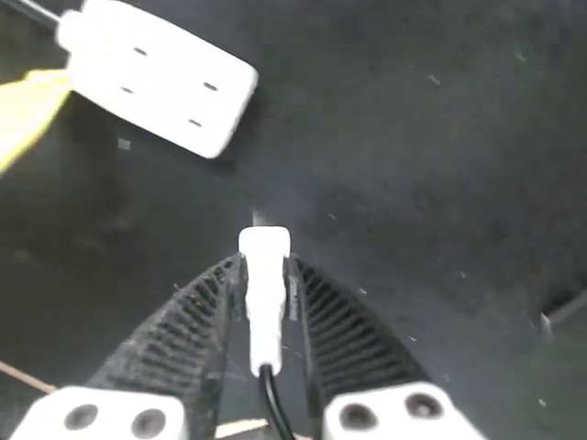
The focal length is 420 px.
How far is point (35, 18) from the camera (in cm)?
13.2
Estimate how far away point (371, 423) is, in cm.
7.5
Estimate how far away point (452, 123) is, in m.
0.139
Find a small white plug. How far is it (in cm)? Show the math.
Pixel: (263, 245)
Opposite edges: (264, 226), (264, 364)
Apparent span = 364 - 226 = 138 px
Actual span: about 4.3 cm
Depth = focal length * actual span / apparent span = 420 * 4.3 / 138 = 13.1 cm
